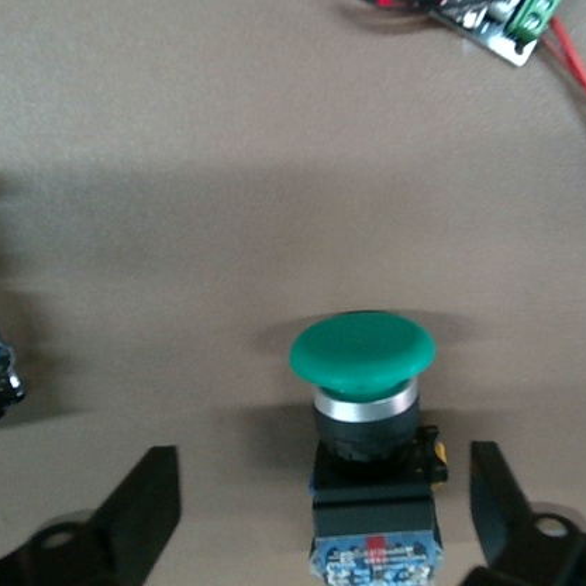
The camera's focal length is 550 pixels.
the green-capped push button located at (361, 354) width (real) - 3.7 centimeters.
